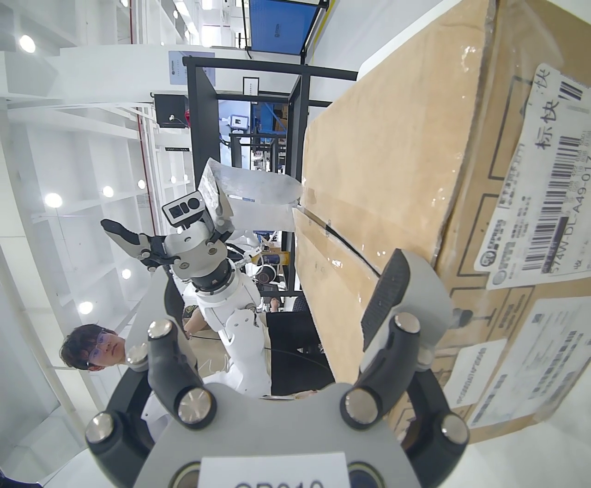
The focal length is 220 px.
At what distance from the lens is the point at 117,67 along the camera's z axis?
251.1cm

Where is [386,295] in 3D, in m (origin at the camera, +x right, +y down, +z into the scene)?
(0.038, 0.020, 0.085)

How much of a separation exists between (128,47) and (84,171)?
2.043 metres

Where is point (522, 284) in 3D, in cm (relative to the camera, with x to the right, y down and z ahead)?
(10.6, 1.8, 9.3)

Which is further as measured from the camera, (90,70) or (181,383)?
(90,70)

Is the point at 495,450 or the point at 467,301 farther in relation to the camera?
the point at 495,450

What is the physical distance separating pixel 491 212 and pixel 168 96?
140.92 inches

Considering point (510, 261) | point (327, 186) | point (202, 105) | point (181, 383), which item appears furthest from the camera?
point (202, 105)

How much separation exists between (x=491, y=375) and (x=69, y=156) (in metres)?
4.749

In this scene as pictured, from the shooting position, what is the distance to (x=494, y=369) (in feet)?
0.372

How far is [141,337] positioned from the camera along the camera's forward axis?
78 millimetres

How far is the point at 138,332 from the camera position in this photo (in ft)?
0.262

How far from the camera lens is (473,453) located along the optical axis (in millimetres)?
222

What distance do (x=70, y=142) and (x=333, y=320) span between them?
15.395 ft

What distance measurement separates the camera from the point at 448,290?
90mm

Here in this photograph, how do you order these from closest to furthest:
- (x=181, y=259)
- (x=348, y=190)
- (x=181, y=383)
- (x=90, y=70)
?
(x=181, y=383), (x=348, y=190), (x=181, y=259), (x=90, y=70)

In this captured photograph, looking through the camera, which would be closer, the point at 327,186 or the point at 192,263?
the point at 327,186

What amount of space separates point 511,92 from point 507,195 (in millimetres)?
35

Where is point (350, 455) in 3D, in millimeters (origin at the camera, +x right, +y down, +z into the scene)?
(14, 47, 49)

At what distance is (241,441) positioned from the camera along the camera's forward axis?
5.1 cm

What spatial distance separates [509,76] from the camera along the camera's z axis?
6.1 cm

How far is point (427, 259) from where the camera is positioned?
0.291ft

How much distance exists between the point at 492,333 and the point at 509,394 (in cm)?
6.5
